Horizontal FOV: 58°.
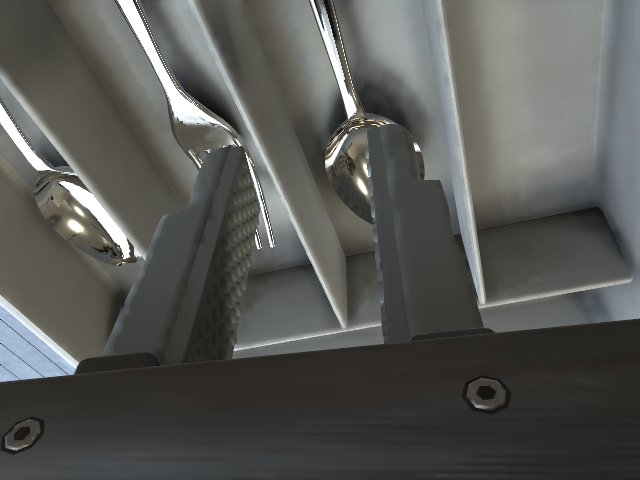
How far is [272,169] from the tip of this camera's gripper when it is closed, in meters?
0.048

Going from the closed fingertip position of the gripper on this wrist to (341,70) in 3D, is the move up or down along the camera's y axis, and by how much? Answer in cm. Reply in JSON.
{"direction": "up", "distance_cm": 4.0}

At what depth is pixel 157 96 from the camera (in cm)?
22.6

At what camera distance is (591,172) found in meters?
0.257

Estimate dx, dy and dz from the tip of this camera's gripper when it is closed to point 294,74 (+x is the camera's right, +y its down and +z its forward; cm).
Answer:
(-0.7, -4.4, 6.8)

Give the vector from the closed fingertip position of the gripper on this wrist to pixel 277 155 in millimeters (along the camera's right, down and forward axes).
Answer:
(-12, -11, 52)

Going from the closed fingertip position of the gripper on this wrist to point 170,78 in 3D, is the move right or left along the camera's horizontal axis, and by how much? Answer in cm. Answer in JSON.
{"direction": "left", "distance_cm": 5.1}

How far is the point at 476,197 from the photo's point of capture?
0.268m

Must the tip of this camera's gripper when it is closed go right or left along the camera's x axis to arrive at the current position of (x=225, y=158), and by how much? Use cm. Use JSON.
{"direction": "left", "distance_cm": 2.1}

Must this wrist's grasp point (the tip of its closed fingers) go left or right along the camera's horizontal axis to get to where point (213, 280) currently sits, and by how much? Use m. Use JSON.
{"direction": "left", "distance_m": 0.017}

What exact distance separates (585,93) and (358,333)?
18.1 centimetres

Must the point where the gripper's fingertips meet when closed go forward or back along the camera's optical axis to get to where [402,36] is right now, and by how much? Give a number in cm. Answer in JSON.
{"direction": "forward", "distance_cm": 5.7}

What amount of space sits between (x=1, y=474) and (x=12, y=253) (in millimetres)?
214

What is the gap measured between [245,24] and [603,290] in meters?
0.223

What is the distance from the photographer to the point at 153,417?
0.064m

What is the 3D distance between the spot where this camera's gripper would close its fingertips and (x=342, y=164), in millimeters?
93

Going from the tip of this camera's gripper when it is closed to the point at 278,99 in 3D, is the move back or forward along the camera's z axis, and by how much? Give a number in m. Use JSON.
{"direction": "forward", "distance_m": 0.069}

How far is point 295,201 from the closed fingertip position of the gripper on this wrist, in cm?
6.6

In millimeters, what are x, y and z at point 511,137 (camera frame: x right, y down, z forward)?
(80, -43, 243)

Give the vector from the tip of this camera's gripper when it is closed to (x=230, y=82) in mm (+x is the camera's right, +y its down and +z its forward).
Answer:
(-24, -28, 20)
